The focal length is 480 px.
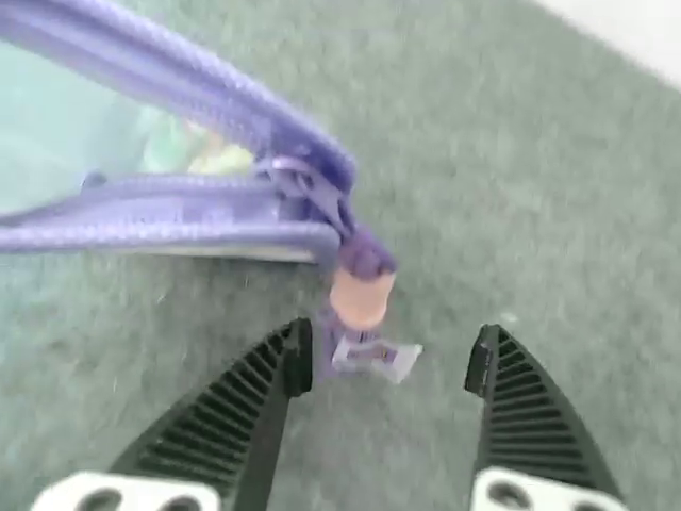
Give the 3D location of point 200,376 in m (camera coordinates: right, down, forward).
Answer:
(-0.076, 0.061, 0.244)

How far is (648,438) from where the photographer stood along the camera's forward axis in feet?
0.818

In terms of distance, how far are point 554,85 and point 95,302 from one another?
1.077 feet

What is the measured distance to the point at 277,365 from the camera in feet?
0.376

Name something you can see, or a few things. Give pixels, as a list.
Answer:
- orange bead (360,297)
- slider (320,186)

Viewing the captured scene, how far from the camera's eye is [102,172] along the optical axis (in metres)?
0.277

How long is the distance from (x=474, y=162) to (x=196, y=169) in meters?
0.173

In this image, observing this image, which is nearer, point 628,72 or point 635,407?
point 635,407

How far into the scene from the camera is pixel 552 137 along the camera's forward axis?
323 mm

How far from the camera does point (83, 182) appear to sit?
27.3 cm

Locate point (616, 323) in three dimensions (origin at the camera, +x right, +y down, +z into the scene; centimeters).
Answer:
(15.1, 3.8, 27.3)

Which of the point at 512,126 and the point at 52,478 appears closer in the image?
the point at 52,478

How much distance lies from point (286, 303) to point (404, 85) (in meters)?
0.176

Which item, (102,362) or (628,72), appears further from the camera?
(628,72)

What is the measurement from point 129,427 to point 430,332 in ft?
0.518

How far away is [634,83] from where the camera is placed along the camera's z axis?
35.2 centimetres

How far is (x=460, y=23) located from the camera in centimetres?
36.0

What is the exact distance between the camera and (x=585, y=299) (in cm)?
27.7
